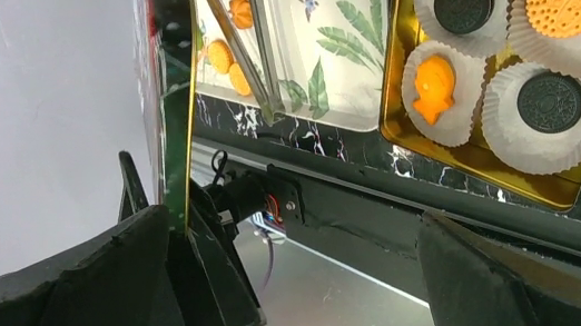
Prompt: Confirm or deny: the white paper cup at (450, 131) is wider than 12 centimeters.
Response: No.

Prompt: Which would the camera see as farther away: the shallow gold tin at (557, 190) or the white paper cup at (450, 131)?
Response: The white paper cup.

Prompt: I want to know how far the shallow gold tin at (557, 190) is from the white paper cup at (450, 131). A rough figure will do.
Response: 4 inches.

